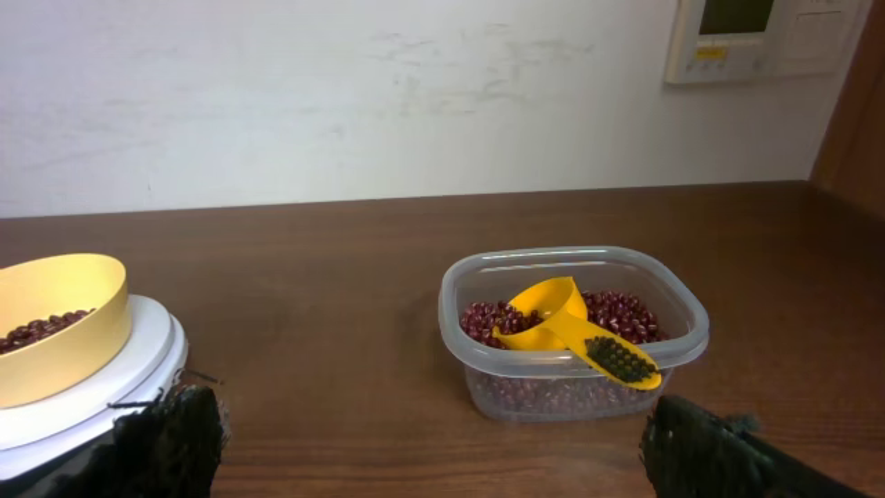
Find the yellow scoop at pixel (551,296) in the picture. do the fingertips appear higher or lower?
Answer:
Lower.
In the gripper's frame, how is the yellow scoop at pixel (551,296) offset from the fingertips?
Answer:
Right: 8.2 cm, then down: 9.9 cm, then forward: 21.6 cm.
